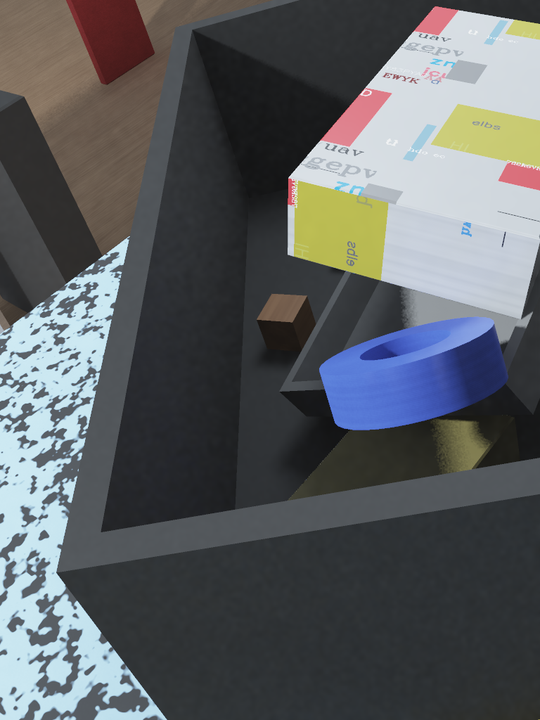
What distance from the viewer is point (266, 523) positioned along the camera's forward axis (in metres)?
0.233

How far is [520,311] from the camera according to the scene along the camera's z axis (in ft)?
1.033

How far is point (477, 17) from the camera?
1.393ft

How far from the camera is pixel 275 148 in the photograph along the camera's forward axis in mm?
562

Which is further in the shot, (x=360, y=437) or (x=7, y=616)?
(x=7, y=616)

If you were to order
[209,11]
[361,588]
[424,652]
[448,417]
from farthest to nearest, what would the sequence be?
[209,11]
[448,417]
[424,652]
[361,588]

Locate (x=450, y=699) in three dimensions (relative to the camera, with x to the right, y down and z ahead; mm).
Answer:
(59, 110, 287)

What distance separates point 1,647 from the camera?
38.1 cm

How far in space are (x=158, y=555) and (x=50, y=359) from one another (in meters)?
0.311

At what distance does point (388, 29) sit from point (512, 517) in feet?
1.212

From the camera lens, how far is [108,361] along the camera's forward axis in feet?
0.993

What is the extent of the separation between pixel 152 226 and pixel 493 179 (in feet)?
0.445

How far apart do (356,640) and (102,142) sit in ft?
8.062

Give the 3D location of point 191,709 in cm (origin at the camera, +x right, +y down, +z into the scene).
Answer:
(-2.6, 11.6, 29.2)

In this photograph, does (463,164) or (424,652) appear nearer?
(424,652)

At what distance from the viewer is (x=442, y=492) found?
0.225 m

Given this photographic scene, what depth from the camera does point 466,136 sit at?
1.121 feet
